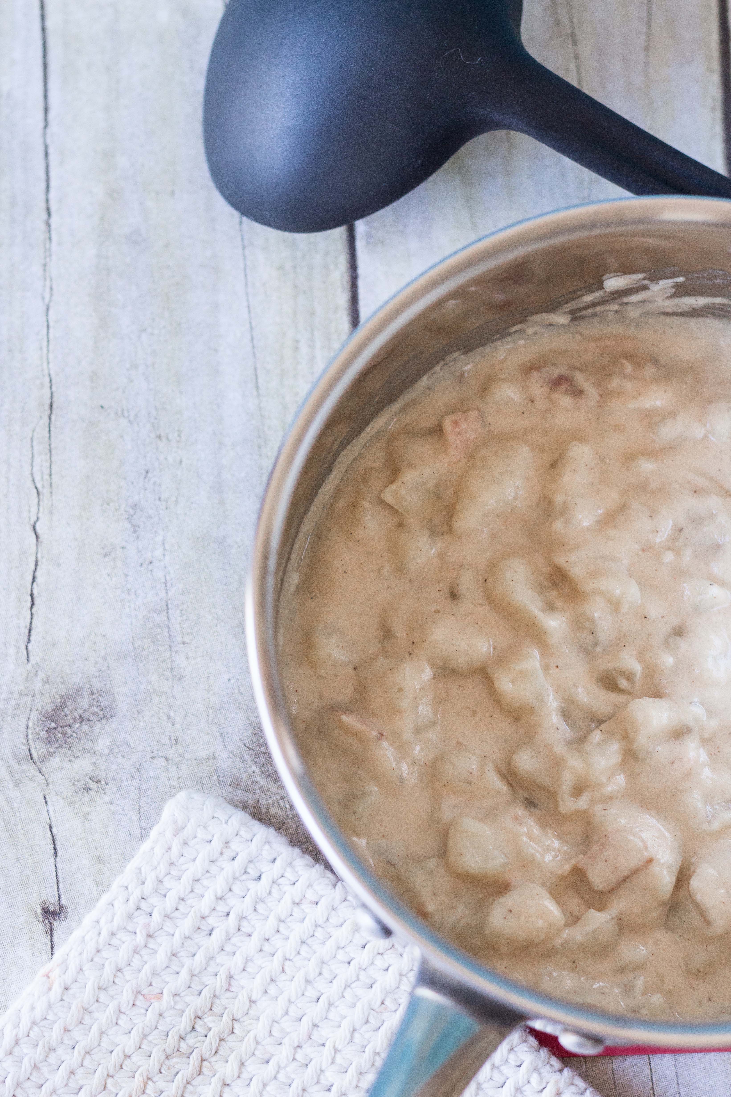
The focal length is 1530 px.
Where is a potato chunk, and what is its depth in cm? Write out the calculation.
Position in the image: (502, 847)
Endpoints: (447, 847), (561, 846)
Apparent span = sqrt((561 - 447)^2 + (847 - 846)^2) = 114 px
Actual span: about 2.6 cm
Distance = focal length * actual span / apparent span = 1530 * 2.6 / 114 = 34.9 cm
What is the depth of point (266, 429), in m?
0.414
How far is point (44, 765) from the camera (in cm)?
40.5
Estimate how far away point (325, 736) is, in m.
0.356
